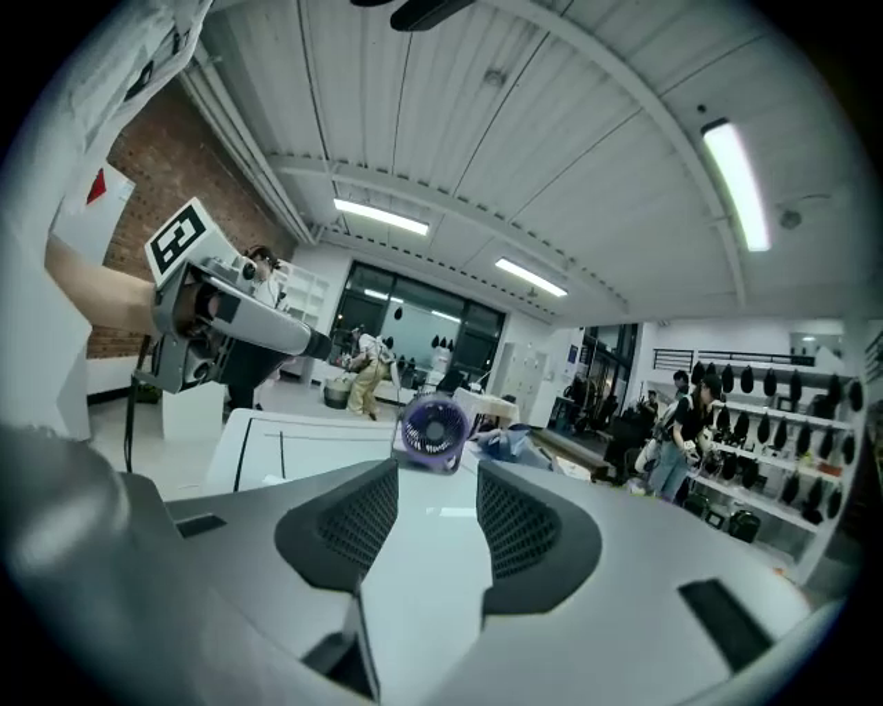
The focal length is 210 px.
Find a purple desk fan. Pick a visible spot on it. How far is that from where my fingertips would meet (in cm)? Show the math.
Where the fingertips would meet: pixel (422, 457), depth ≈ 10.7 cm
Purple desk fan: pixel (433, 419), depth ≈ 44.5 cm
Ahead = object depth - fingertip depth = 44.5 - 10.7 = 33.8 cm
Right of the fingertips ≈ 0.4 cm
Down from the fingertips ≈ 7.8 cm
Distance = √(ahead² + right² + down²) = √(33.8² + 0.4² + 7.8²) = 34.7 cm
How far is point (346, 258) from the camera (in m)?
3.612
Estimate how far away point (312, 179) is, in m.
2.006
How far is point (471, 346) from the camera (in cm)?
438.3
